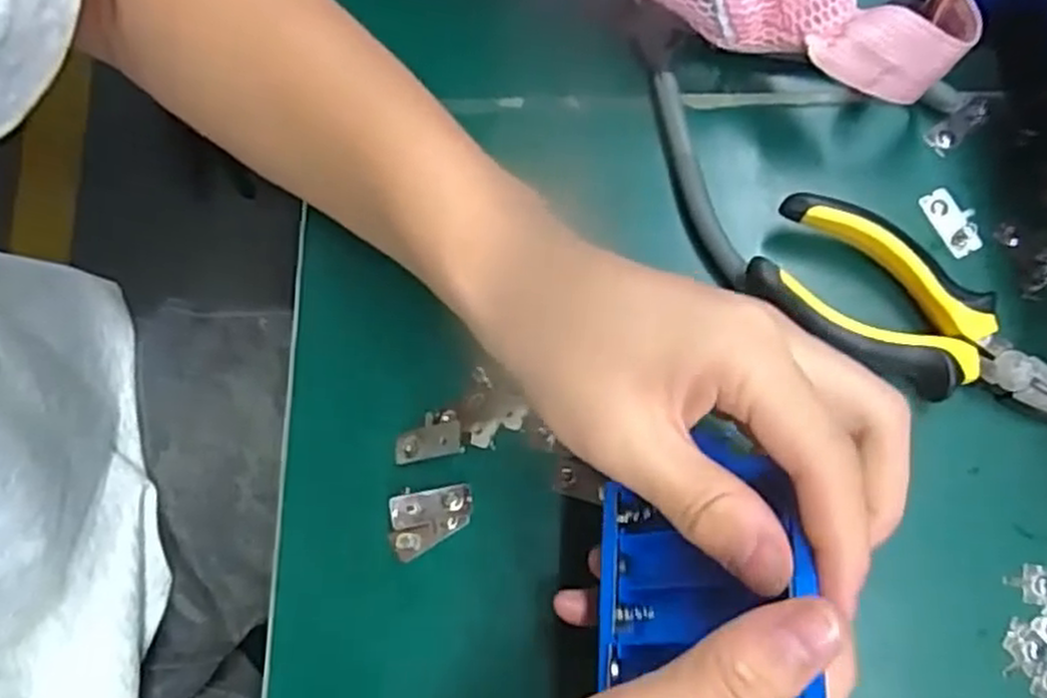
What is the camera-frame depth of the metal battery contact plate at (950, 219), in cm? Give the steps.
Edge pixels: (932, 191), (974, 253)
Actual size parallel to the image plane ≈ 3.0 cm
Apparent size = √((974 − 932)² + (253 − 191)²) = 75 px
Focal length ≈ 770 px
Depth = focal length × actual size ÷ apparent size = 770 × 3.0 ÷ 75 = 30.8 cm
